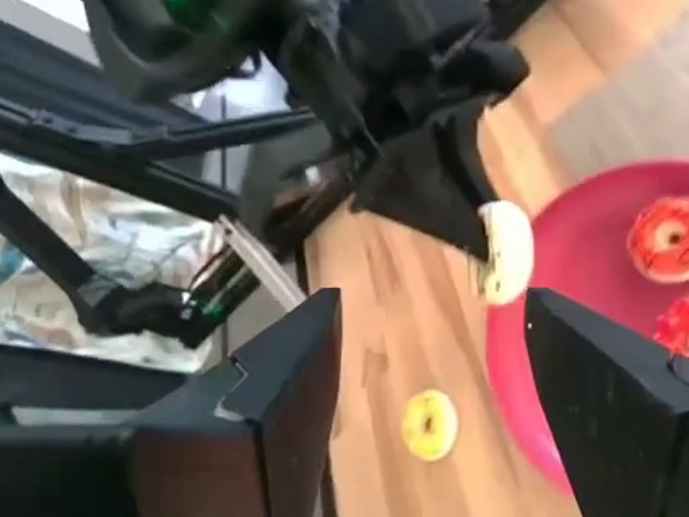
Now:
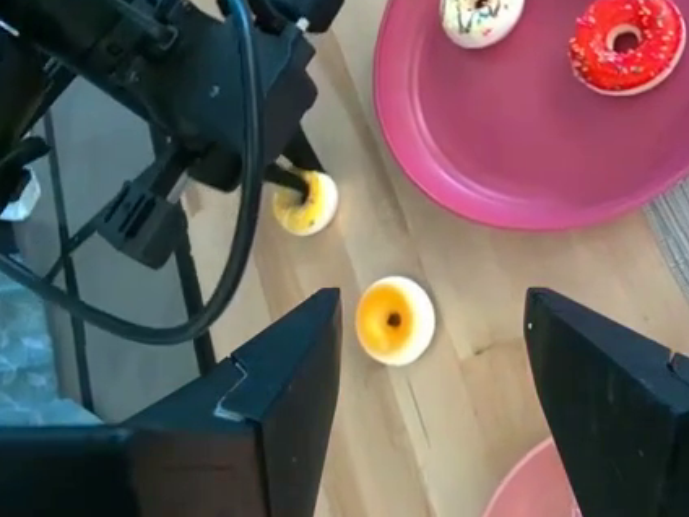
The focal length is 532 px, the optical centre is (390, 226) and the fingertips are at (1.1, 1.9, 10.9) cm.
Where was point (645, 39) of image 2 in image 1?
out of view
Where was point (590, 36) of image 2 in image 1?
[672, 335]
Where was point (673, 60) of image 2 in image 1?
out of view
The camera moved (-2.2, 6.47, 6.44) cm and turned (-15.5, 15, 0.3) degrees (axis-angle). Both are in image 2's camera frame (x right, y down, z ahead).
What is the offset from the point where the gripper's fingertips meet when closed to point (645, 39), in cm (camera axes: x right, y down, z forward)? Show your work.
Match in image 1: out of view, so can't triangulate
Estimated depth ≈ 23.3 cm
Right of the camera ≈ 11.3 cm
Down from the camera ≈ -8.3 cm
Offset = (right, down, depth) - fingertips = (11.3, -8.3, 23.3) - (1.1, 1.9, 10.9) = (10.2, -10.2, 12.4) cm
Between the fingers? no
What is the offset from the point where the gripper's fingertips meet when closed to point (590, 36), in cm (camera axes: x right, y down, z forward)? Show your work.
Match in image 1: (672, 335)
Lens distortion: small
Corrected for the turn = (672, 335) rotated by (15.5, -15, -0.3) degrees = (509, 185)
Shift in y = 185 - 36 = 149 px
Pixels from centre = 185 - 226 = -41 px
Depth = (focal length * move down - pixels from centre * move ahead) / shift = (532 * 6.47 - (-41) * 6.44) / 149 = (3442.04 - (-264.04)) / 149 = 3706.08 / 149 = 24.9 cm
Right of the camera = (x - centre x) * depth / focal length = (590 - 390) * 24.9 / 532 = 9.4 cm
Down from the camera = (y - centre y) * depth / focal length = (36 - 226) * 24.9 / 532 = -8.9 cm
Offset = (right, down, depth) - fingertips = (9.4, -8.9, 24.9) - (1.1, 1.9, 10.9) = (8.3, -10.8, 14.0) cm
Between the fingers? no
